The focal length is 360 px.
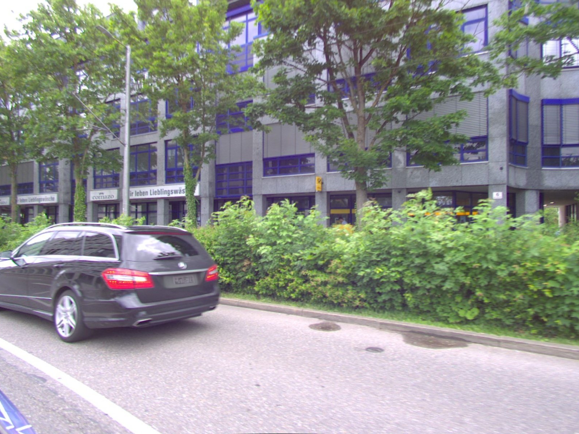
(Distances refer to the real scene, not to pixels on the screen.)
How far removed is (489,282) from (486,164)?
11.2 meters

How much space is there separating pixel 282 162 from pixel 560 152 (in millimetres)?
12619

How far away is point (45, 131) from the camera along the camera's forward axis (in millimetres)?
22094

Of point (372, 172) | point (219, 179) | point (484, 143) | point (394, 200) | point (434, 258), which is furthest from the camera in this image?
point (219, 179)

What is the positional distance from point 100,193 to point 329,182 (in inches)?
689

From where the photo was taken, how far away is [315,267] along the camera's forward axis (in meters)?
6.37

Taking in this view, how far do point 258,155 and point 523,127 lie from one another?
12.4 m

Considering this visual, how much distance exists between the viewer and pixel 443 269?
506cm

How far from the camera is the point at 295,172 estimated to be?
18.6 metres

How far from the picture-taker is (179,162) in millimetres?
24576

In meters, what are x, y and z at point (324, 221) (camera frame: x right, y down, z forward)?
(0.63, 0.07, 6.72)

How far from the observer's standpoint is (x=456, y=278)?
5.03 metres

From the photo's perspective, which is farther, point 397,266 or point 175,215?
point 175,215

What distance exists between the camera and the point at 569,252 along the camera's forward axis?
14.6 feet

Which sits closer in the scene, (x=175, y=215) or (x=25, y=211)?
(x=175, y=215)

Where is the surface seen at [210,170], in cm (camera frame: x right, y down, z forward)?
(-471, -269, 2132)

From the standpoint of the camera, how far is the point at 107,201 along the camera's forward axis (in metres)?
26.1

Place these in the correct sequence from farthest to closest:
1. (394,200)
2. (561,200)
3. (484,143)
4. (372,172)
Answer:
(561,200)
(394,200)
(484,143)
(372,172)

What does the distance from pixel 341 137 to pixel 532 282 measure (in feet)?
23.9

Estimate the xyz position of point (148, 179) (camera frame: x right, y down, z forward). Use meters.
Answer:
(-9.41, -2.46, 23.79)

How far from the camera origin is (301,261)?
689 centimetres

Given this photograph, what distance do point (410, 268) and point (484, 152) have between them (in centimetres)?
1149

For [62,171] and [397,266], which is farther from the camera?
[62,171]
